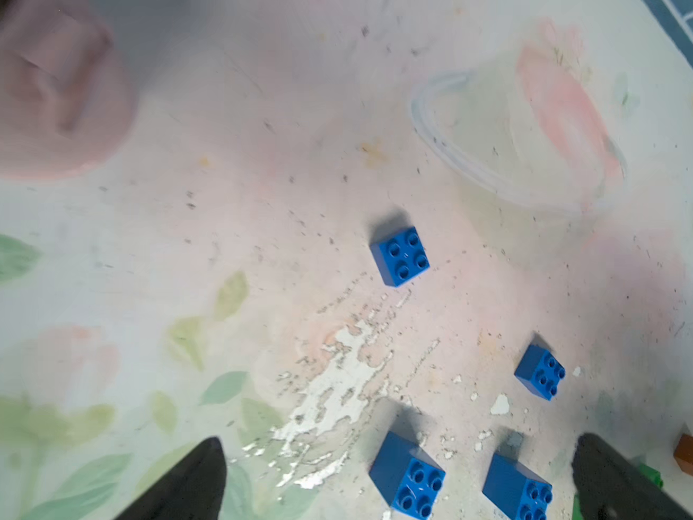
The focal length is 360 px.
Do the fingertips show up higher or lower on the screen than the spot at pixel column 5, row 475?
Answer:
Higher
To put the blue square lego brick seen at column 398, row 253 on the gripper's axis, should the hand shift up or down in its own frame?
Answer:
down
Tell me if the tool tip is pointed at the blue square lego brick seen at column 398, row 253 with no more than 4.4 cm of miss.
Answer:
Yes
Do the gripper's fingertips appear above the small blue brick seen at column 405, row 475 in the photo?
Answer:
Yes
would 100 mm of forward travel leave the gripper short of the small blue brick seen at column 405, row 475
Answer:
No
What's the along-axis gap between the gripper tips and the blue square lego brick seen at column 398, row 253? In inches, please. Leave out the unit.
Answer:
6.1
